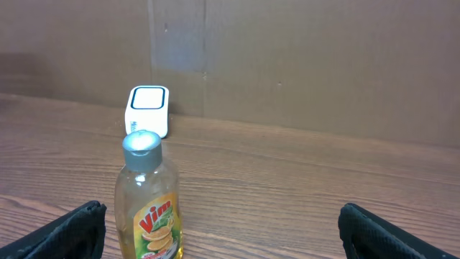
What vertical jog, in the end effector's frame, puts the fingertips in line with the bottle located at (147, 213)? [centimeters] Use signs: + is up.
-8.2
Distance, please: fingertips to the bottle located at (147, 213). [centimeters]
13.6
